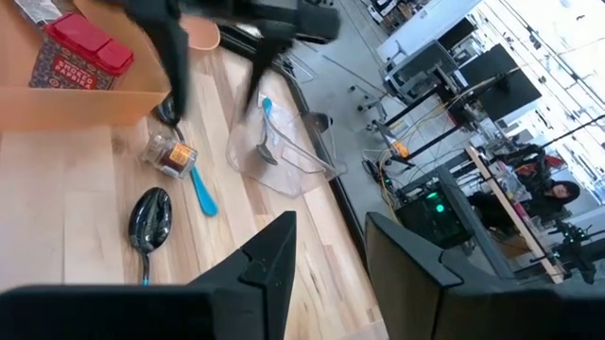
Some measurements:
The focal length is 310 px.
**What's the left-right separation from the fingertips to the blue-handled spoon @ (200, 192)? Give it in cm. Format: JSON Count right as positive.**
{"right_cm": -14.2}

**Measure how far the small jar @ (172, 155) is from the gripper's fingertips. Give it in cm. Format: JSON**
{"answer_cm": 30.5}

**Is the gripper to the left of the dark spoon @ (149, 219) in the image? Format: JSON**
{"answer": false}

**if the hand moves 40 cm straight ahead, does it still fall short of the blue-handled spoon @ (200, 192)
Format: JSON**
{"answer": false}

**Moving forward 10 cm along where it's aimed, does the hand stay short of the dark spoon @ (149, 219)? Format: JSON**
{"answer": true}

